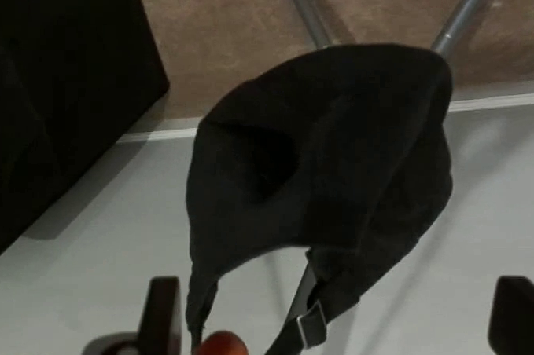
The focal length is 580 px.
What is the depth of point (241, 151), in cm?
28.7
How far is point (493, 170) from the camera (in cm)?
99.4
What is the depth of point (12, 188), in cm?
107.6
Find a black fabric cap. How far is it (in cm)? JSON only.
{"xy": [347, 159], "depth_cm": 26.0}
